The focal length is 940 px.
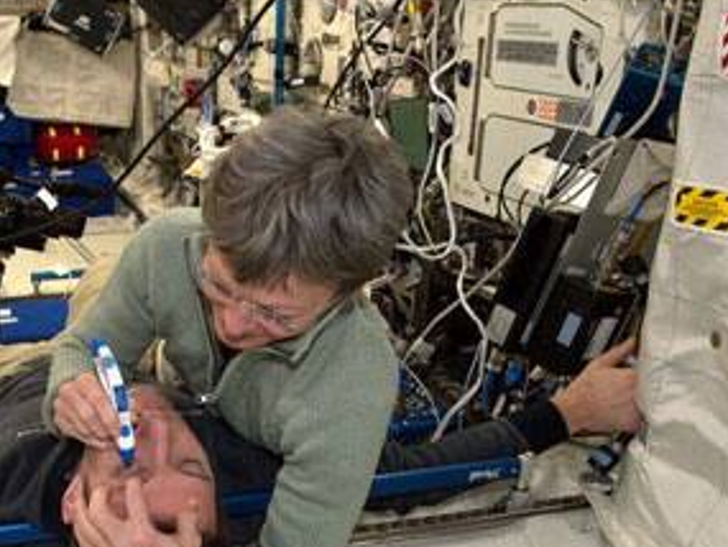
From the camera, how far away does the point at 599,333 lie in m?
2.26

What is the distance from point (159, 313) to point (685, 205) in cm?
95

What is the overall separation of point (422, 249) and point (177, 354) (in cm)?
98

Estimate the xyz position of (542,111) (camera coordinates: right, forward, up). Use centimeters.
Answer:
(43, 252, 40)

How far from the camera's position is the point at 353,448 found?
4.84ft

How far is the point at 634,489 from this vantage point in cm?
186

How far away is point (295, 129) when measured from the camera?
4.61 ft

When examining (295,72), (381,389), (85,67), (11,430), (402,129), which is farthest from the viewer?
(85,67)

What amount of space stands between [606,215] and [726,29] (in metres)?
0.65

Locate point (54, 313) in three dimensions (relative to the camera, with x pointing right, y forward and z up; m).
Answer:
(-1.28, 3.75, -0.16)

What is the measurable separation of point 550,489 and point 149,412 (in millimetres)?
1052

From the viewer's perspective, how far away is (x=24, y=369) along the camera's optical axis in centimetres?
246

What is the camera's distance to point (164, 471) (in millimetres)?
1582

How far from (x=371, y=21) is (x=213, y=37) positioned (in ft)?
5.91

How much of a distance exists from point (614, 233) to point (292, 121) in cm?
102

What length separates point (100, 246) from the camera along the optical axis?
5289mm

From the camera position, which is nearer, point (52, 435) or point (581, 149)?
point (52, 435)

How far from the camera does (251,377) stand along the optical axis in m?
1.74

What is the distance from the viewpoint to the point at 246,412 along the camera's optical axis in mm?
1795

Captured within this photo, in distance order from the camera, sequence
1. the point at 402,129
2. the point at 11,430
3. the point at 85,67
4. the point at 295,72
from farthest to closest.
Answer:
the point at 85,67, the point at 295,72, the point at 402,129, the point at 11,430

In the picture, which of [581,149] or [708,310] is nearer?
[708,310]

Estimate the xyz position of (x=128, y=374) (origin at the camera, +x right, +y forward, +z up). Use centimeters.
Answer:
(-51, 198, -22)

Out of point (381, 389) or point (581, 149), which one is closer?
point (381, 389)
